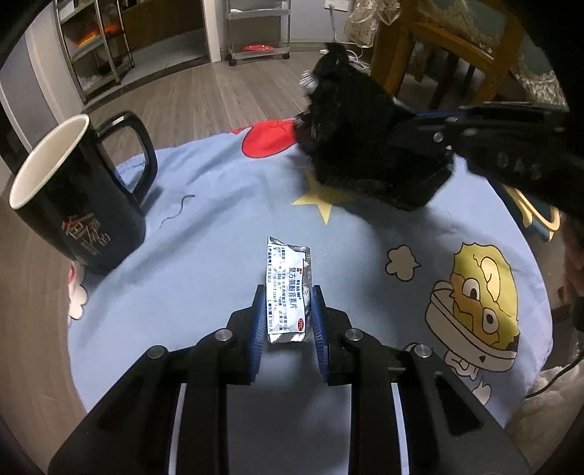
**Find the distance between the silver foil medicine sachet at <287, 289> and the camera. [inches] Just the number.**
4.6

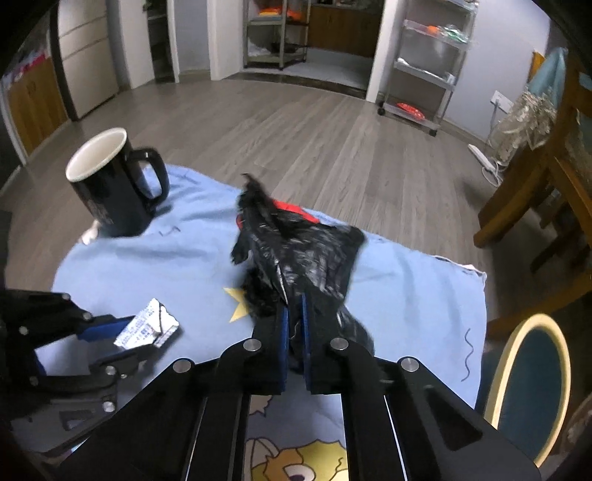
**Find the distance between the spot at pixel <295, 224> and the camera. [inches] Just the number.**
6.0

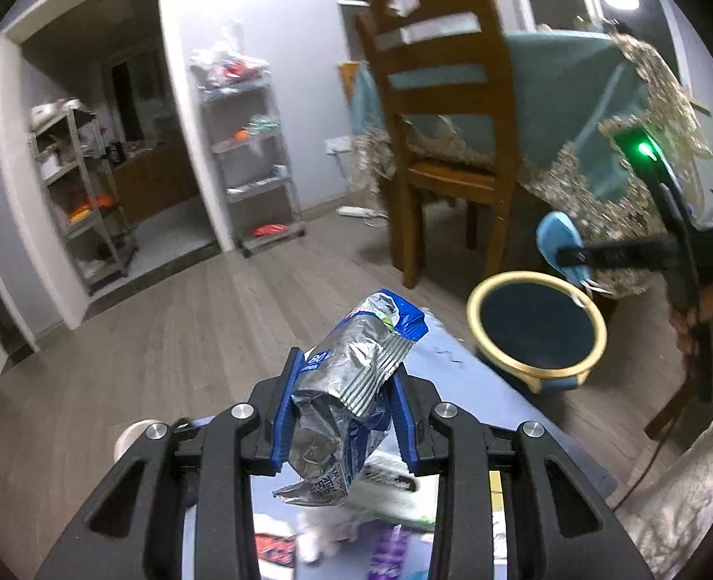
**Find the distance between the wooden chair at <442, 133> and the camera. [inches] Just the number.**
24.0

